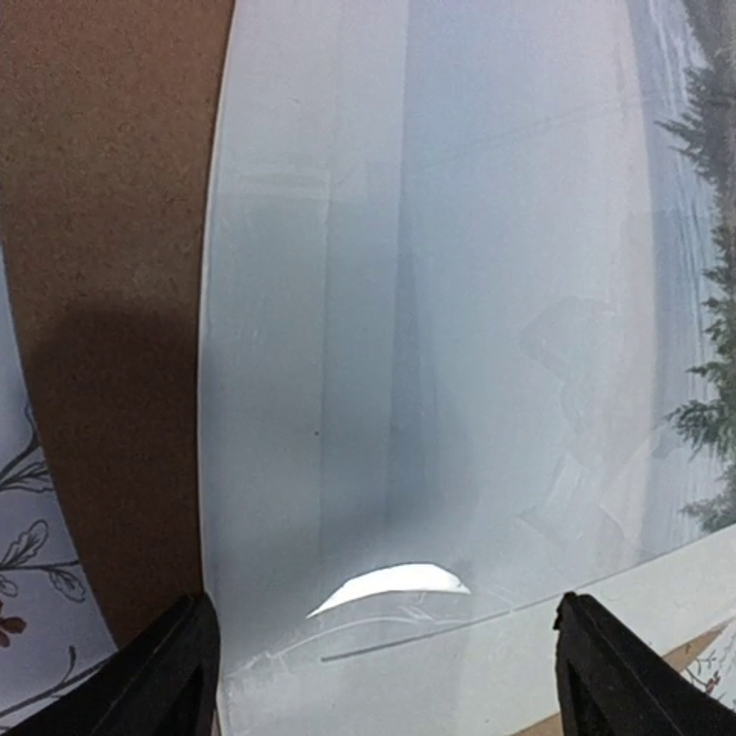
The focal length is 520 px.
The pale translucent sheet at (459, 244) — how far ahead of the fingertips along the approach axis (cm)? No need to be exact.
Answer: Approx. 6 cm.
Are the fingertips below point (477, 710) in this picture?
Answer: No.
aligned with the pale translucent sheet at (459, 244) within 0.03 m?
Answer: No.
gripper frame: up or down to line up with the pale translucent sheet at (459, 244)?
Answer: Up.
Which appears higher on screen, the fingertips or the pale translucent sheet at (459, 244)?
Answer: The pale translucent sheet at (459, 244).
